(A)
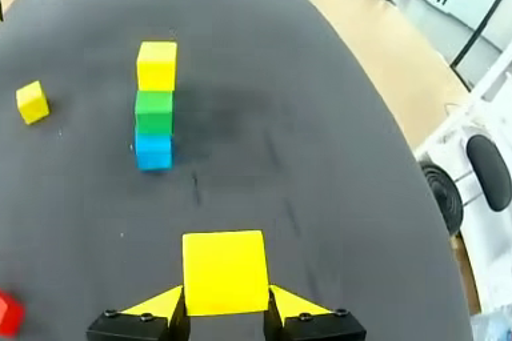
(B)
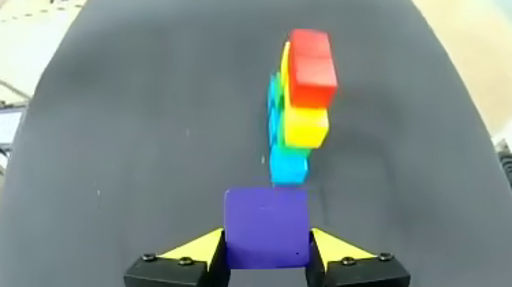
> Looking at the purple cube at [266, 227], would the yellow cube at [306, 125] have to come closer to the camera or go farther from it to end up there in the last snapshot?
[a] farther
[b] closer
b
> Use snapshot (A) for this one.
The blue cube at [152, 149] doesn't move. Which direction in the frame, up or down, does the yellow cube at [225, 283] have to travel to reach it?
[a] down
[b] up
b
